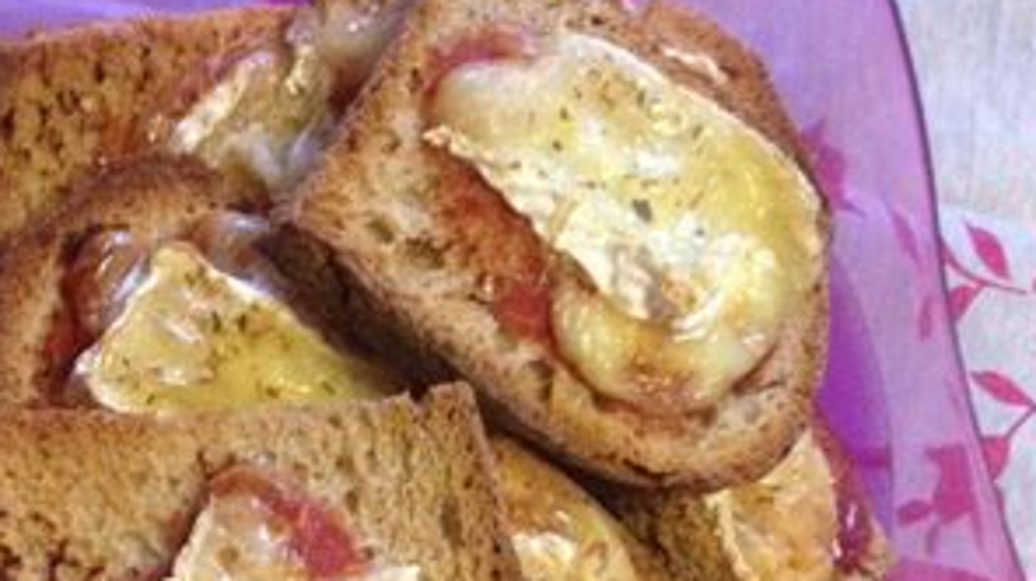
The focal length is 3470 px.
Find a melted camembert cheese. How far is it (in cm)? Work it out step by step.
Pixel: (642, 215)
Opposite edges: (498, 57), (764, 355)
Apparent size = sqrt((764 - 498)**2 + (355 - 57)**2) = 399 px
Real size ~ 6.2 cm
Distance = focal length * real size / apparent size = 3470 * 6.2 / 399 = 53.9 cm
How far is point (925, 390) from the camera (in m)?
0.610
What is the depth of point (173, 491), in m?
0.520
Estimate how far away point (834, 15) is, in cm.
60.3
